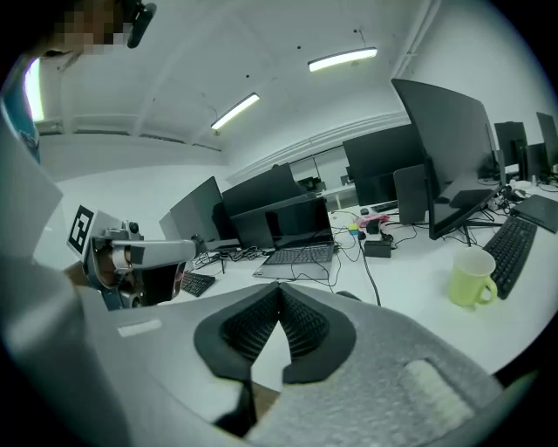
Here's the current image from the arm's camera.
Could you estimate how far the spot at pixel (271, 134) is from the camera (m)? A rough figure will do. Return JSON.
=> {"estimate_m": 3.02}
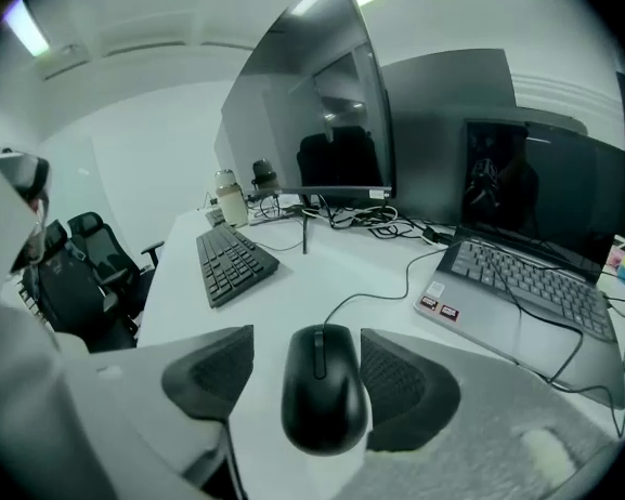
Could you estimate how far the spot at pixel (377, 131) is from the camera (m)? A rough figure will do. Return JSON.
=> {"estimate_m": 0.17}
